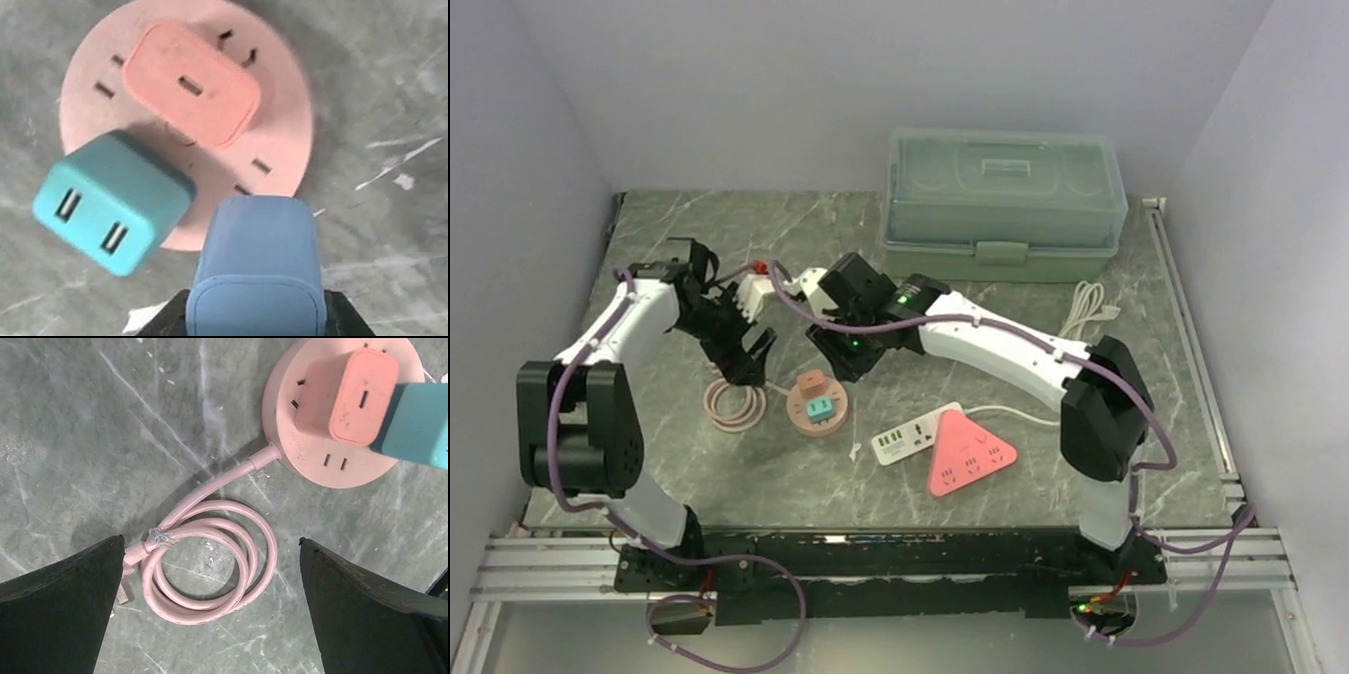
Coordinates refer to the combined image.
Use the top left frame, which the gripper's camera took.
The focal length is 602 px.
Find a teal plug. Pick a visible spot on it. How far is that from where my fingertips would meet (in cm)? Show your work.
Where the fingertips would meet: pixel (265, 302), depth ~ 14.9 cm
Teal plug: pixel (112, 203), depth ~ 19.1 cm
Ahead = object depth - fingertip depth = 19.1 - 14.9 = 4.2 cm
Right of the fingertips ~ -5.0 cm
Down from the fingertips ~ -2.6 cm
Straight-line distance = sqrt(ahead**2 + right**2 + down**2) = sqrt(4.2**2 + (-5.0)**2 + (-2.6)**2) = 7.0 cm
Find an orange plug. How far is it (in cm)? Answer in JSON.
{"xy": [191, 82], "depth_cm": 18.7}
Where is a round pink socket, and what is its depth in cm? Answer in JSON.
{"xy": [266, 147], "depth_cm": 23.2}
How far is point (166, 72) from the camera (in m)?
0.186
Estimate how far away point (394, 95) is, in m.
0.252
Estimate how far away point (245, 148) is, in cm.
23.3
